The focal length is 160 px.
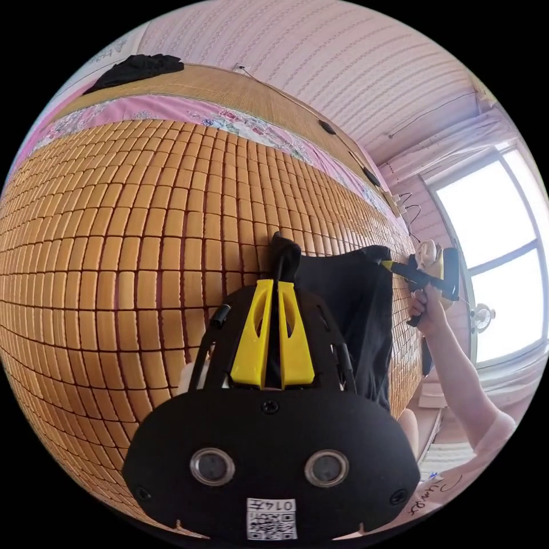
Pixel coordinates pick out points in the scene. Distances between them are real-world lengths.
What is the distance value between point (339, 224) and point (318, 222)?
0.250 ft

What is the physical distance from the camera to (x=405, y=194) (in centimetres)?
121.6

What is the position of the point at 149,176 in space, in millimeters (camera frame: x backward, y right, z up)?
(-133, -153, 125)

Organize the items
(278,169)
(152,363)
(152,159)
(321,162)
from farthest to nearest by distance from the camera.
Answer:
(321,162)
(278,169)
(152,159)
(152,363)

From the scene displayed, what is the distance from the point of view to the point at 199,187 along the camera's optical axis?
168 mm

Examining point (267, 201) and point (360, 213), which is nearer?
point (267, 201)

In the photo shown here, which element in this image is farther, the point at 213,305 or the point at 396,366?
the point at 396,366

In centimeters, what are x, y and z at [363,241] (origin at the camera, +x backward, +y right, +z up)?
(-36.8, 22.1, 10.0)

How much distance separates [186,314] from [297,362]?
0.111 metres

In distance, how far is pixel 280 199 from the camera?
23.8cm

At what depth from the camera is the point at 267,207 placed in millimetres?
219

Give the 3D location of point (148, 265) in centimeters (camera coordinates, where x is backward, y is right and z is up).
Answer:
(-12.1, -11.7, 1.4)

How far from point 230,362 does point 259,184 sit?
244 millimetres

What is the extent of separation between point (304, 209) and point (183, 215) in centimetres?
19.6

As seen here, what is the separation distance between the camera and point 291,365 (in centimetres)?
6.5

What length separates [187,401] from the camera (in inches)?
1.73

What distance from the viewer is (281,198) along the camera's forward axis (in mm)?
240

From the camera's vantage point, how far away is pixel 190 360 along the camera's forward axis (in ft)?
0.404

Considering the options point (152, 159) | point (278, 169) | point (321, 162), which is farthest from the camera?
point (321, 162)

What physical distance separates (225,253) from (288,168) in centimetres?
23.9

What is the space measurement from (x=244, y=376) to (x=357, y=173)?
0.821 metres

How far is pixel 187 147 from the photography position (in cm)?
17.0

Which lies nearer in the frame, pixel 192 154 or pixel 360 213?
pixel 192 154
